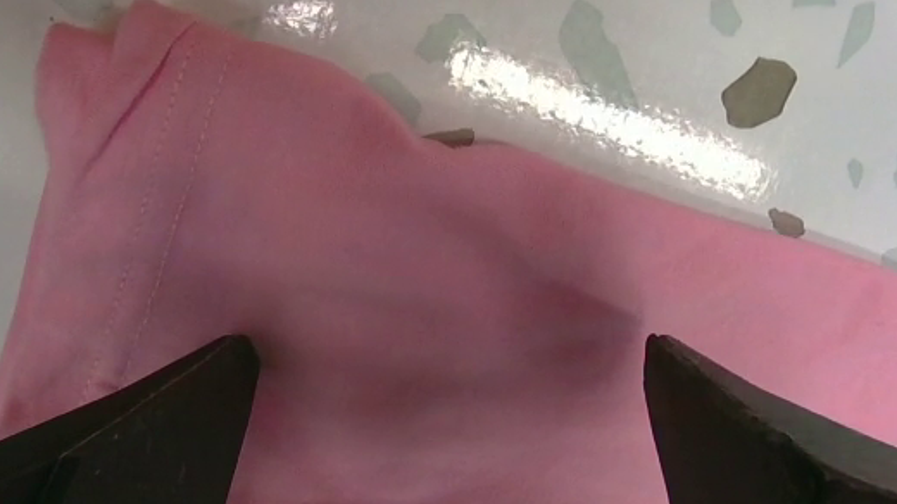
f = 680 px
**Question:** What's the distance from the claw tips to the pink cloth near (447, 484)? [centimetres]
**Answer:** My estimate: 3.7 centimetres.

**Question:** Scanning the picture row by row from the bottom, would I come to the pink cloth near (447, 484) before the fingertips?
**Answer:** Yes.

